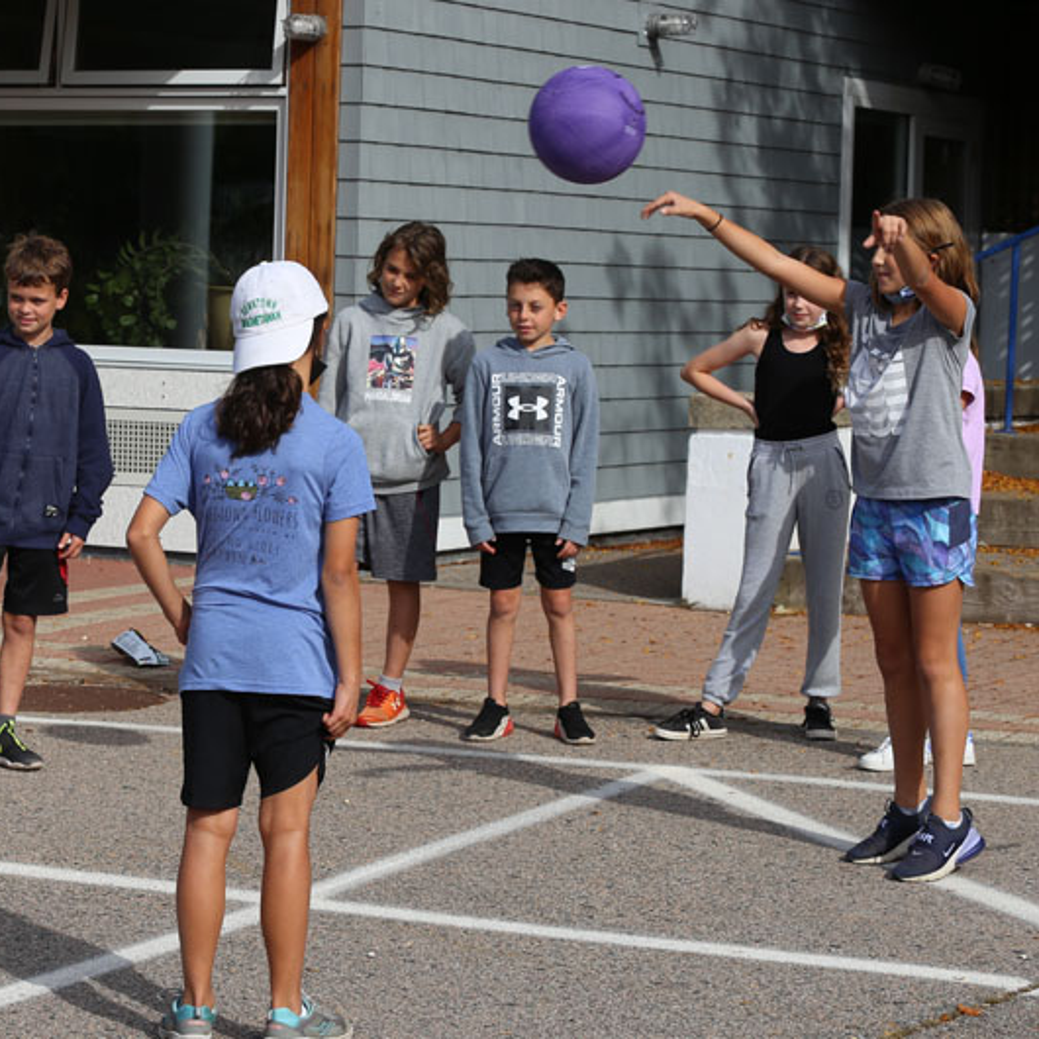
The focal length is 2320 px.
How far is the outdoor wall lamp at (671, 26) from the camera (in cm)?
1535.2
